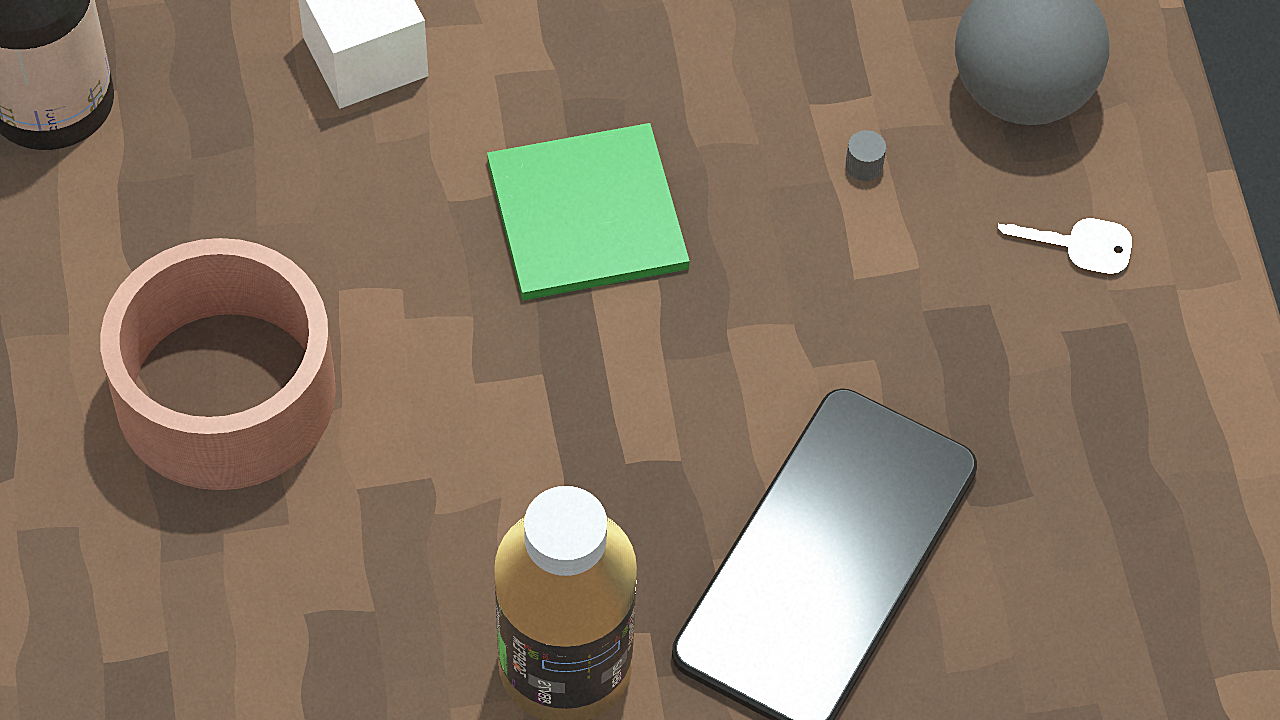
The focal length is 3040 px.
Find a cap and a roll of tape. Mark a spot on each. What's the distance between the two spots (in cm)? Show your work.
Cap: at (865, 155), depth: about 131.3 cm
Roll of tape: at (204, 293), depth: about 126.7 cm
Difference across the image: about 28.5 cm
Depth difference = 131.3 - 126.7 = 4.6 cm
Distance = sqrt(difference across the image^2 + depth difference^2) = sqrt(28.5^2 + 4.6^2) = 28.9 cm
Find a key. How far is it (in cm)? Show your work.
Pixel: (1084, 245)
Edge pixels: (998, 226), (1129, 254)
Size in pixels = sqrt((1129 - 998)^2 + (254 - 226)^2) = 134 px
True size: about 5.7 cm
Distance from the camera = focal length * true size / size in pixels = 3040 * 5.7 / 134 = 129.3 cm
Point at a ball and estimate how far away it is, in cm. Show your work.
Pixel: (1032, 56)
Edge pixels: (957, 62), (1107, 62)
Size in pixels = 1107 - 957 = 150 px
True size: about 6.4 cm
Distance from the camera = focal length * true size / size in pixels = 3040 * 6.4 / 150 = 129.7 cm
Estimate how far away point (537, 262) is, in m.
1.293
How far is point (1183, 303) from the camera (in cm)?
129.7
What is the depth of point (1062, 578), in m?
1.231
